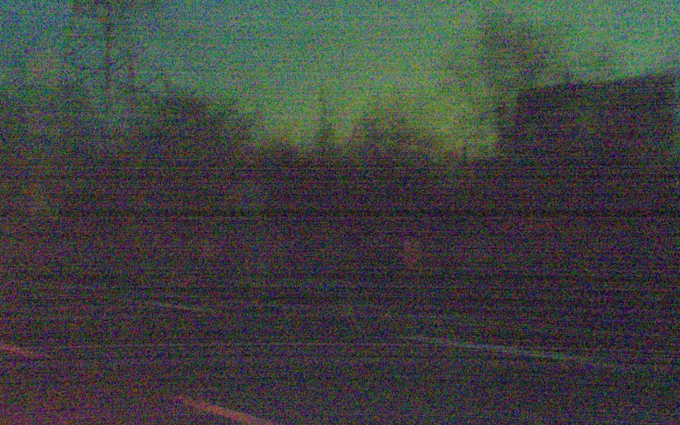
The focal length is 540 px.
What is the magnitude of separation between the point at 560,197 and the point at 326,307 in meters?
9.92

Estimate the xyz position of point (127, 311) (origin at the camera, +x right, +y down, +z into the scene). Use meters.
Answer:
(-11.29, 5.14, 27.53)

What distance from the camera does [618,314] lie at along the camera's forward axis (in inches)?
703

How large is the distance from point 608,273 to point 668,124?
790 cm

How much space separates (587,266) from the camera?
56.2 feet

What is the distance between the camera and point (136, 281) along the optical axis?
2684cm

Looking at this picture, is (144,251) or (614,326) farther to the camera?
(144,251)

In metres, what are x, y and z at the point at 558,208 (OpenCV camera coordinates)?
(7.45, -0.15, 19.22)

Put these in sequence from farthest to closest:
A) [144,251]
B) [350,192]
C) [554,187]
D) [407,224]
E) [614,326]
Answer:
[144,251] → [350,192] → [407,224] → [554,187] → [614,326]

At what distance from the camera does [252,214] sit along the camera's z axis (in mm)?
24578

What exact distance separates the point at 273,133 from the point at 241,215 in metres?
4.06

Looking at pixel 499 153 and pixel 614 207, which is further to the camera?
pixel 499 153

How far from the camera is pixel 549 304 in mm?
18966

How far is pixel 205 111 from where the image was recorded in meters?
32.3

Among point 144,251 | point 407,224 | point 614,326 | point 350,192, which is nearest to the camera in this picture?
point 614,326

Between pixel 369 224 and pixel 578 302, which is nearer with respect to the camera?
pixel 578 302

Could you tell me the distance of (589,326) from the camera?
752 inches

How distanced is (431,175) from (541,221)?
417cm

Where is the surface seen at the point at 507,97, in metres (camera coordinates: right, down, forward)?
(7.04, -4.76, 23.55)

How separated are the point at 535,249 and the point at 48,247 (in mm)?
27043

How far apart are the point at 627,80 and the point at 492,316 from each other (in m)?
8.81

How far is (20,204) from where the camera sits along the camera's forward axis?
118 feet

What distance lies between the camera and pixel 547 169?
1963 cm
